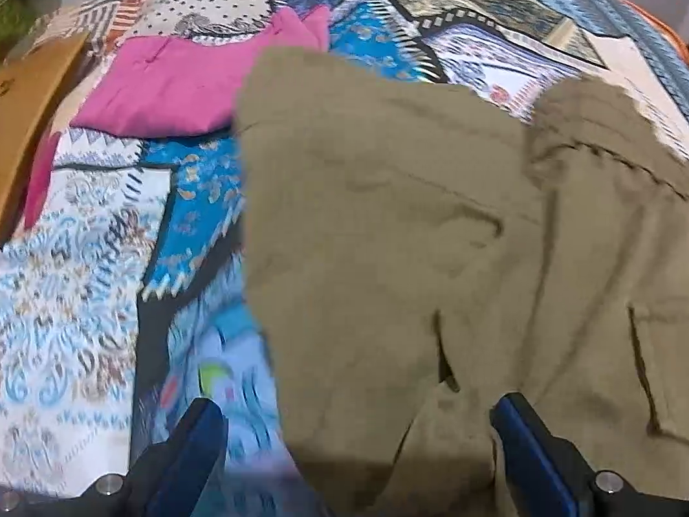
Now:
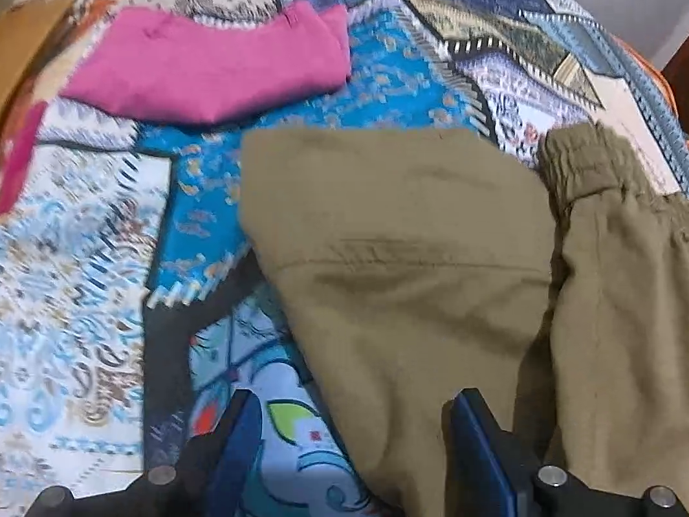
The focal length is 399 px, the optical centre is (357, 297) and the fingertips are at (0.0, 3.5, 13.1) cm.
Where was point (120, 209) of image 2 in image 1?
[121, 217]
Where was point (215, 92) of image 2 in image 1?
[207, 104]
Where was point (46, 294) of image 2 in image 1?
[58, 294]
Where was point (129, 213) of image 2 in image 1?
[130, 220]
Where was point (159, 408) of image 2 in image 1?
[145, 385]
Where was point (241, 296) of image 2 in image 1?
[208, 281]
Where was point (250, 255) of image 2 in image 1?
[219, 242]
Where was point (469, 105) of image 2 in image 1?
[423, 75]
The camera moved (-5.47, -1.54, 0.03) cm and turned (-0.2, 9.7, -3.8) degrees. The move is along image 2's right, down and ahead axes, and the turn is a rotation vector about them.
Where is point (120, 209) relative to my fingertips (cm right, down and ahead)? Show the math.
Match in image 1: (121, 217)
Lens distortion: large, but it mostly cancels out here
Corrected for the turn = (121, 217) rotated by (0.2, -9.7, 3.8) degrees = (25, 185)
Shift in x = 25 - 120 = -95 px
Pixels from centre = 25 - 357 = -332 px
Depth = (focal length * move right - pixels from centre * move ahead) / shift = (399 * (-5.47) - (-332) * 0.03) / (-95) = (-2182.53 - (-9.96)) / (-95) = -2172.57 / (-95) = 22.9 cm
Right of the camera ≈ -16.0 cm
Down from the camera ≈ -5.9 cm
From the fingertips = (right, down, depth) - fingertips = (-16.0, -5.9, 22.9) - (0.0, 3.5, 13.1) = (-16.0, -9.4, 9.8) cm
Is that point where the fingertips would close? no
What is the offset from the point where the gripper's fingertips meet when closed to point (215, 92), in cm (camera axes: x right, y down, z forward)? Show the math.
Match in image 1: (207, 104)
Lens distortion: large, but it mostly cancels out here
Corrected for the turn = (207, 104) rotated by (0.2, -9.7, 3.8) degrees = (138, 74)
Shift in x = 138 - 215 = -77 px
Pixels from centre = 138 - 357 = -219 px
Depth = (focal length * move right - pixels from centre * move ahead) / shift = (399 * (-5.47) - (-219) * 0.03) / (-77) = (-2182.53 - (-6.57)) / (-77) = -2175.96 / (-77) = 28.3 cm
Right of the camera ≈ -11.7 cm
Down from the camera ≈ -17.0 cm
From the fingertips = (right, down, depth) - fingertips = (-11.7, -17.0, 28.3) - (0.0, 3.5, 13.1) = (-11.7, -20.5, 15.2) cm
Is that point where the fingertips would close? no
